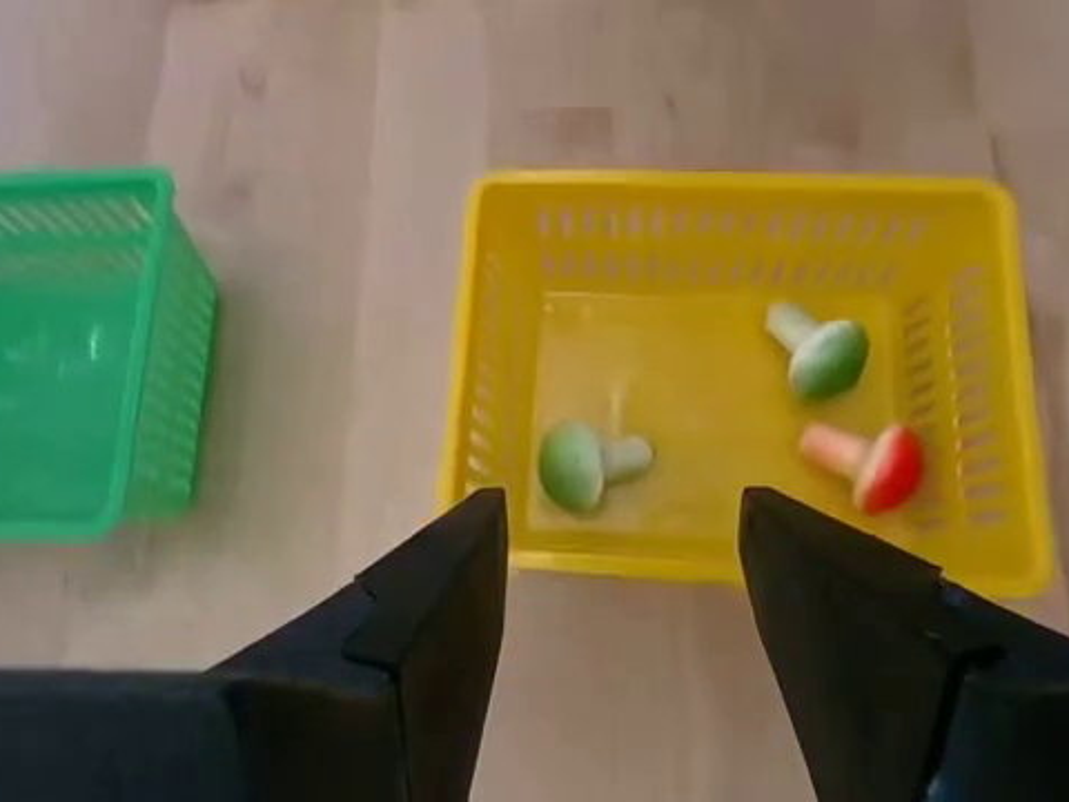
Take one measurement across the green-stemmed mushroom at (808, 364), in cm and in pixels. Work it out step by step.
Actual span ≈ 2.3 cm
Edges: (800, 394), (820, 324)
Span in the image = √((820 − 800)² + (394 − 324)²) = 73 px
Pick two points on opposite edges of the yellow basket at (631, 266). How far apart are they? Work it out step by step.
Actual span ≈ 15.0 cm
Edges: (453, 375), (1032, 388)
Span in the image = √((1032 − 453)² + (388 − 375)²) = 579 px
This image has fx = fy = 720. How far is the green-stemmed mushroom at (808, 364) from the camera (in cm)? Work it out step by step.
Depth = focal length × actual span ÷ span in the image = 720 × 2.3 ÷ 73 = 22.7 cm
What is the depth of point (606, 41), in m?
0.29
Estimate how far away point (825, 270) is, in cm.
23.4
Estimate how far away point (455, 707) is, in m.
0.08
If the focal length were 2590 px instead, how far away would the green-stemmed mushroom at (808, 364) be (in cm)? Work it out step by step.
Depth = focal length × actual span ÷ span in the image = 2590 × 2.3 ÷ 73 = 81.6 cm
